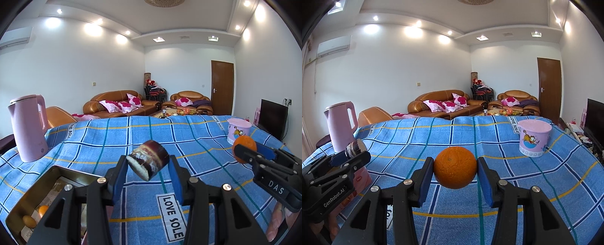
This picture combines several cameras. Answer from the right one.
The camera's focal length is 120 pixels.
Distance between the blue checked cloth at pixel (462, 135) and the pink cartoon bucket at pixel (534, 140) please
Report lengths in m. -> 0.23
Need depth of the blue checked cloth at pixel (462, 135) from the camera. Report lengths in m. -> 0.39
Which has the larger distance to the camera, the pink cartoon bucket at pixel (534, 140) or the spot at pixel (449, 191)? -> pink cartoon bucket at pixel (534, 140)
Would you say the spot at pixel (422, 100) or the spot at pixel (385, 79) is farther from the camera? -> spot at pixel (422, 100)
What's the distance to the spot at pixel (446, 64) from the camera position in m? -> 3.19
